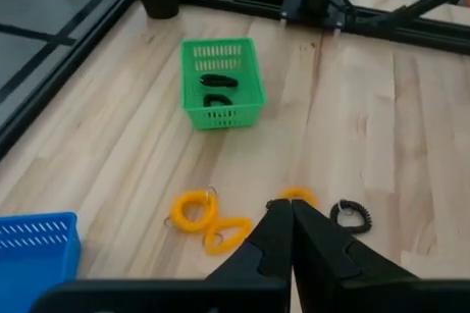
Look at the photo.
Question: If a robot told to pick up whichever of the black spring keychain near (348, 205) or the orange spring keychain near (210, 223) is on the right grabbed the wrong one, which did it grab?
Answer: The orange spring keychain

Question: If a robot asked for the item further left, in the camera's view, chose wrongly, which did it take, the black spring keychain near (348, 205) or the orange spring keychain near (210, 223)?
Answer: The black spring keychain

